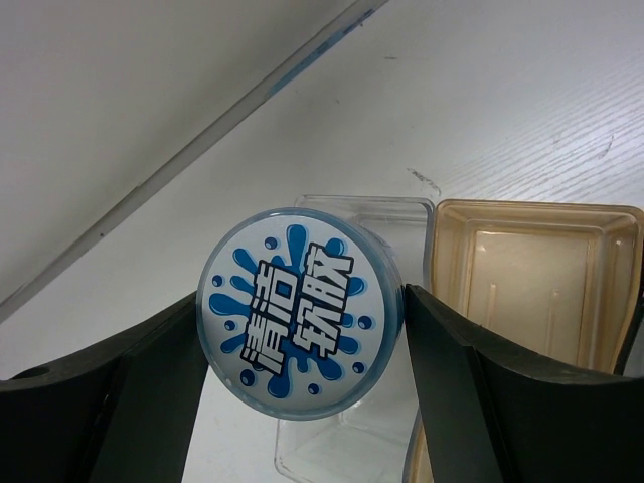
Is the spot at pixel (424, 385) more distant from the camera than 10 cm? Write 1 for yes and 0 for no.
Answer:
1
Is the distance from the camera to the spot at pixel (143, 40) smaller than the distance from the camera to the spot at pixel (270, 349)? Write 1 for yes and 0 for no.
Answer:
0
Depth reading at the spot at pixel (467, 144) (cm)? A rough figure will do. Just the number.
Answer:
24
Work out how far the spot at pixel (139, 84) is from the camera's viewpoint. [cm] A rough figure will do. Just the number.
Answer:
28
